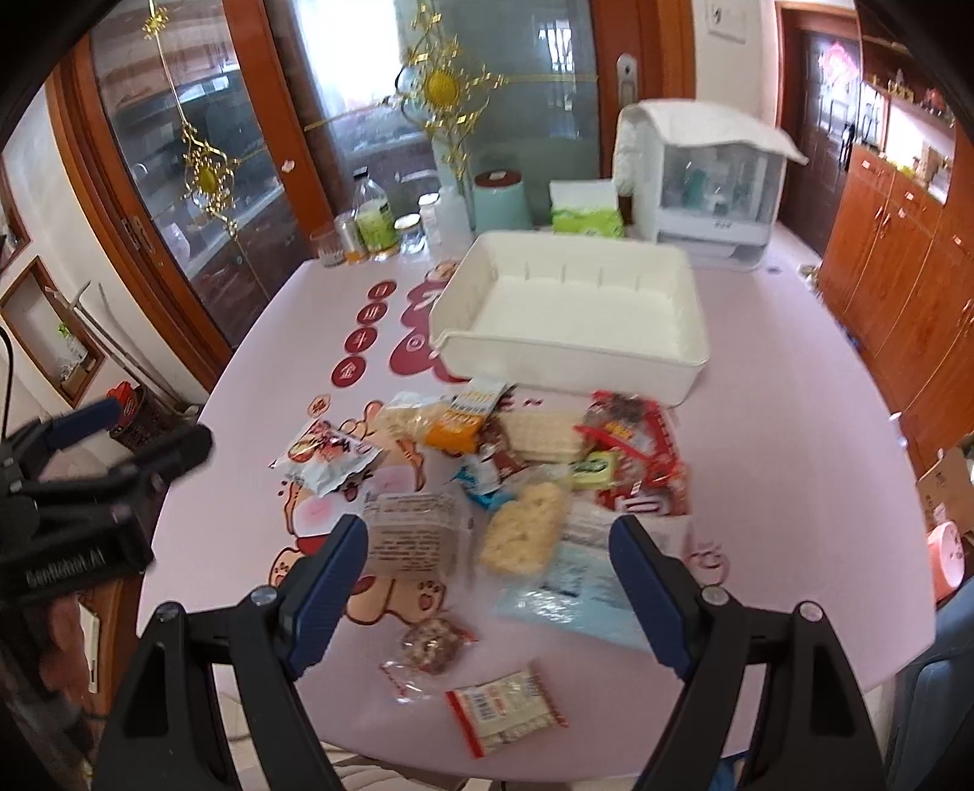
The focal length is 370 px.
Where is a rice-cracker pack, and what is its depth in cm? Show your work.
Position in the image: (524, 536)
Edges: (509, 576), (541, 480)
Span in the image = √((541 − 509)² + (576 − 480)²) = 101 px
Real span ≈ 8.4 cm
Depth = focal length × real span ÷ span in the image = 370 × 8.4 ÷ 101 = 30.8 cm
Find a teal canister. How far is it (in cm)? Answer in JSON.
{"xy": [503, 204], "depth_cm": 57.2}
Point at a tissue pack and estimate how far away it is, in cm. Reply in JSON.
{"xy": [585, 213], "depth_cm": 56.6}
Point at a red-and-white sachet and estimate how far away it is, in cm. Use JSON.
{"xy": [506, 709], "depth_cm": 23.1}
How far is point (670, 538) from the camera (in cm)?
28.2
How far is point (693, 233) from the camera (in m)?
0.477
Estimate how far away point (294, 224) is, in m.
0.737
